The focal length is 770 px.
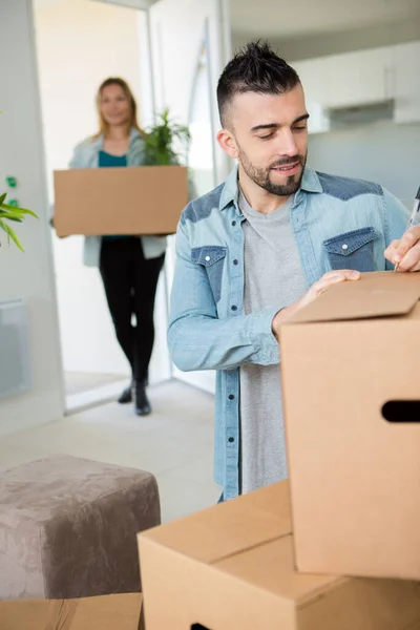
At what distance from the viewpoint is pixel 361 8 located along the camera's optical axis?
2.90 m

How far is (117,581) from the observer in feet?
5.69

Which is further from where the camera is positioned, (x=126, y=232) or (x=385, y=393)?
(x=126, y=232)

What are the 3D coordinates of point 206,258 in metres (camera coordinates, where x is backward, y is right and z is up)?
(-1.45, -0.01, 0.11)

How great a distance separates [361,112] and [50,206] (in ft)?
5.73

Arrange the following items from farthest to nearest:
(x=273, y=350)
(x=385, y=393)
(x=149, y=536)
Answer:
(x=273, y=350) → (x=149, y=536) → (x=385, y=393)

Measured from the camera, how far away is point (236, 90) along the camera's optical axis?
1.37 m

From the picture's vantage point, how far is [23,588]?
1.63 metres

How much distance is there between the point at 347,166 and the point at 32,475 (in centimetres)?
178

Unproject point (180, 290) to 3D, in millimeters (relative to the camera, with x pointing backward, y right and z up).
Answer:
(-1442, -56, 46)

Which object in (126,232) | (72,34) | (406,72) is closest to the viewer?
(406,72)

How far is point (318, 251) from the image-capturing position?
1403 millimetres

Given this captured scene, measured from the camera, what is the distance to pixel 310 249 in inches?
55.1

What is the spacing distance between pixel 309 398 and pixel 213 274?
2.51ft

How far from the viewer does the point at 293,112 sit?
51.8 inches

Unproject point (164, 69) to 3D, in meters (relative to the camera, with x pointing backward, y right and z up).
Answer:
(-4.27, -0.25, 1.36)

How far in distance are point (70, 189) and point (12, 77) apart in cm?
64

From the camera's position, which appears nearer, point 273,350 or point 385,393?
point 385,393

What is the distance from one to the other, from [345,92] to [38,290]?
1796mm

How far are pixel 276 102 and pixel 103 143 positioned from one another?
102 inches

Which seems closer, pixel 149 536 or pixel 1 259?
pixel 149 536

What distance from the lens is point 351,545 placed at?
709 millimetres

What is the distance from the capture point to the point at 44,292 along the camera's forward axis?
388 cm
